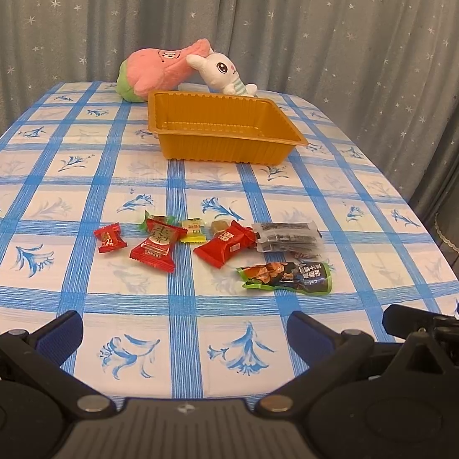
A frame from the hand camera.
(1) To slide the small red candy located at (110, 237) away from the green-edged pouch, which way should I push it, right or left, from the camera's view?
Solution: Left.
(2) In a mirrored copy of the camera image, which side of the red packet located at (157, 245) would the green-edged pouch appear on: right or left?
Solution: Left.
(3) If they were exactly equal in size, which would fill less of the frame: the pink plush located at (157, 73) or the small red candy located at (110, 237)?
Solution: The pink plush.
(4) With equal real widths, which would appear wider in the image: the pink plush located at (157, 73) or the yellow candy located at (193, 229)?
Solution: The yellow candy.
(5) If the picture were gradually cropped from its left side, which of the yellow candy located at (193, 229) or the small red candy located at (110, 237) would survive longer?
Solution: The yellow candy.
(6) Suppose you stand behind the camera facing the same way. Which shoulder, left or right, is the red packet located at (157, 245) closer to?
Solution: Left.
